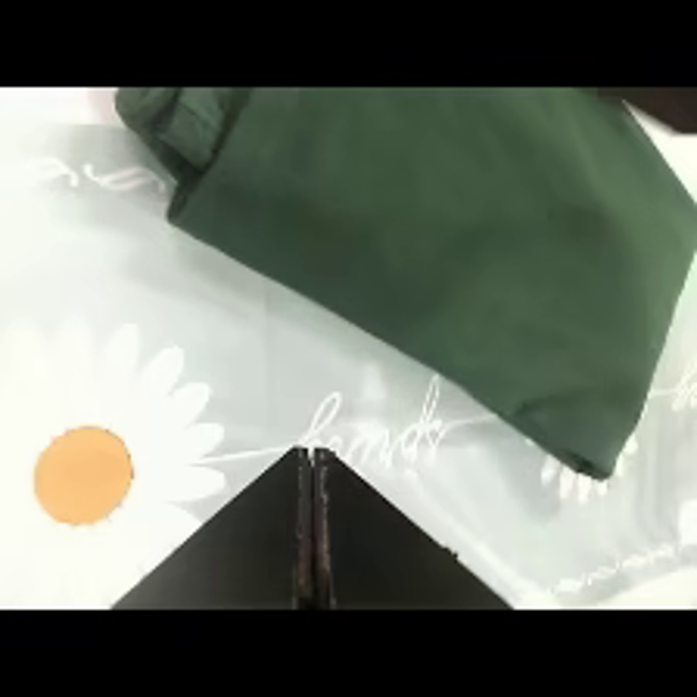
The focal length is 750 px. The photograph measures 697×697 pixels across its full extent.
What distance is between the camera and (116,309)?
29.1 centimetres

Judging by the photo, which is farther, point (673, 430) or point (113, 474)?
point (673, 430)

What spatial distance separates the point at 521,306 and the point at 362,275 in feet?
0.329

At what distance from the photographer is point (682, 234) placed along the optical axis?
47.5 cm

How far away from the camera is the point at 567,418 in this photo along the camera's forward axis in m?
0.414

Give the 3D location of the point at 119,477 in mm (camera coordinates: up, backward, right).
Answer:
(-46, -295, -81)

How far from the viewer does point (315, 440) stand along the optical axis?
347 mm

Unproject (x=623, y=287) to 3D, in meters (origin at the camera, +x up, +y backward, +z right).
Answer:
(0.042, -0.431, 0.172)

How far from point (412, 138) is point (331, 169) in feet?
0.166

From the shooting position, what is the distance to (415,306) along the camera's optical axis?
362 mm

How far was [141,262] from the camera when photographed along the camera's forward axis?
29.5 centimetres

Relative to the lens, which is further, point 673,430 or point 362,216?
point 673,430

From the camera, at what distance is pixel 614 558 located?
1.584ft

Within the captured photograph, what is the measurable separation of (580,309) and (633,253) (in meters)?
0.055

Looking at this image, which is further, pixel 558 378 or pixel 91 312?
pixel 558 378

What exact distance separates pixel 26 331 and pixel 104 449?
54 millimetres

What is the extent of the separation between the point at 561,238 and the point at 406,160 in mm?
111

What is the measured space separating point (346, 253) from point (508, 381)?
12.1 cm

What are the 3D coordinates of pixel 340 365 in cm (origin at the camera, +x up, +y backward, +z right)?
(-0.2, -35.2, 0.7)

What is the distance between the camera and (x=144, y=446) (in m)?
0.300

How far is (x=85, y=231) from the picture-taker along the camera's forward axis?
28.2 centimetres
